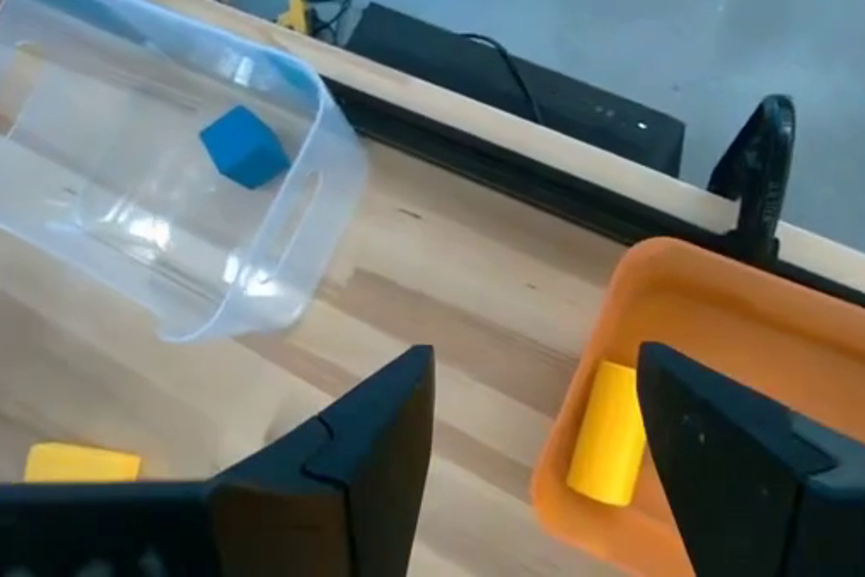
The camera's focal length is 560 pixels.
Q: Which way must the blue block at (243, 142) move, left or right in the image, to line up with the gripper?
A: right
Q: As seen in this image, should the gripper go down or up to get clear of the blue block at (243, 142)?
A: down
